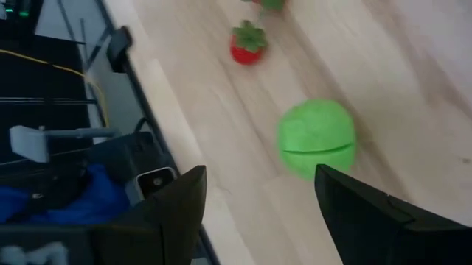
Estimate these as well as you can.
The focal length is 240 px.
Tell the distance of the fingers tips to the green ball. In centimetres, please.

4.5cm.

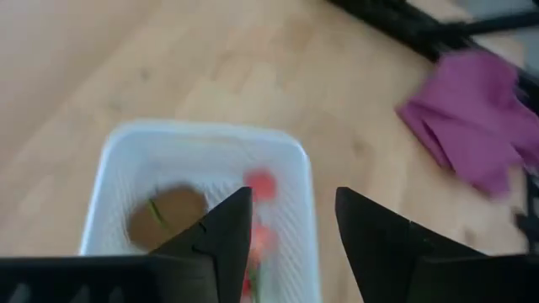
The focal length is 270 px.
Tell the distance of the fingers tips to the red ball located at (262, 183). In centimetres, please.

15.8cm.

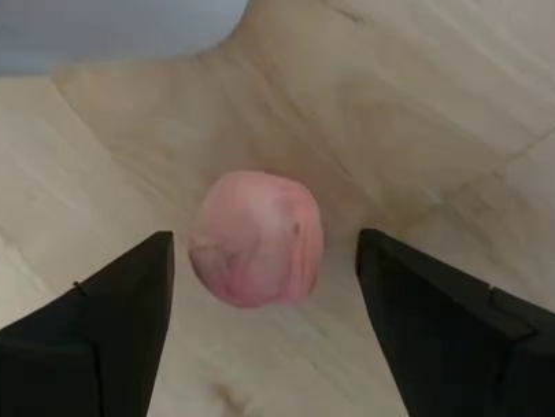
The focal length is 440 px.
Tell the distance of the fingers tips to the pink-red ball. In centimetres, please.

1.1cm.

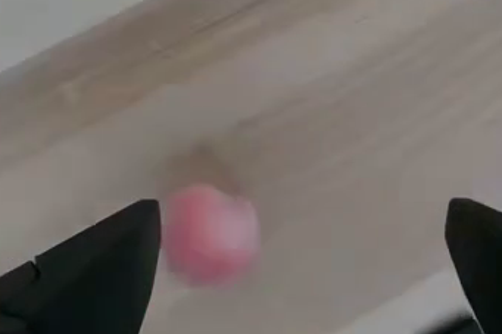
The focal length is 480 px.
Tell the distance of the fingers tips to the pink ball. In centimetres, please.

4.5cm.

